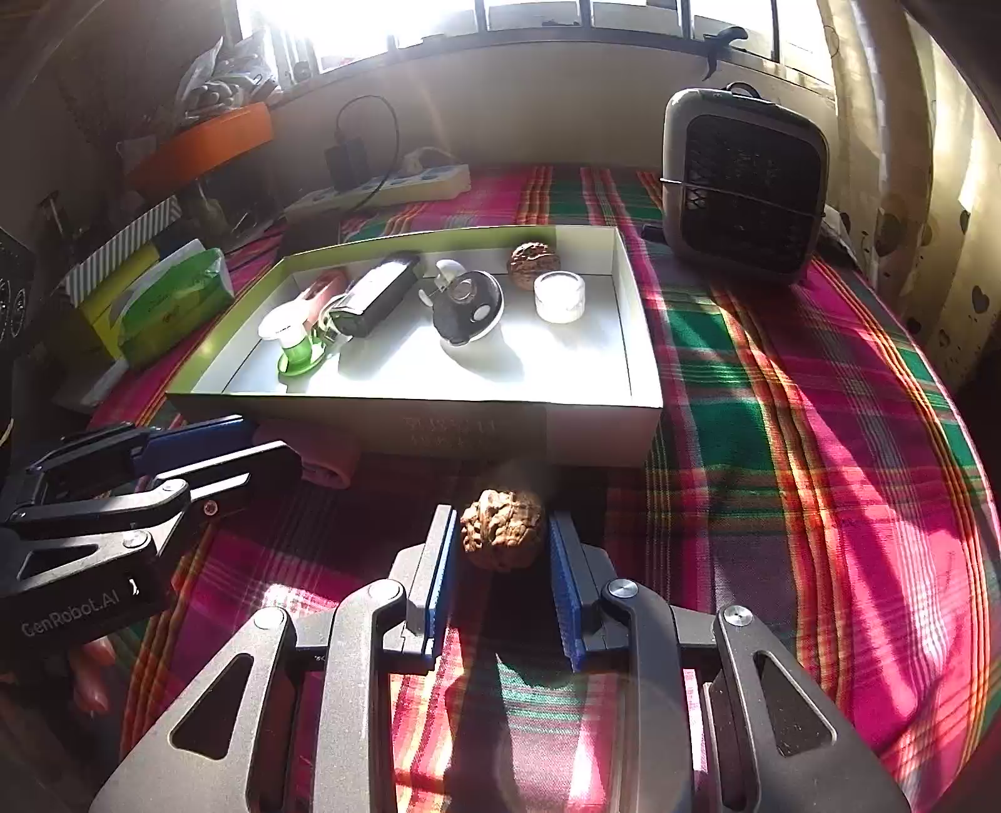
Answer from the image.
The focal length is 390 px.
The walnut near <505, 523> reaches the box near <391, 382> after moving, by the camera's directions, 2.2 inches to the left, 1.9 inches up and 3.1 inches forward.
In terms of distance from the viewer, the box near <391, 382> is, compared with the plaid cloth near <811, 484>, farther.
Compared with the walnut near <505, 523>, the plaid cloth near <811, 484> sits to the right in the photo.
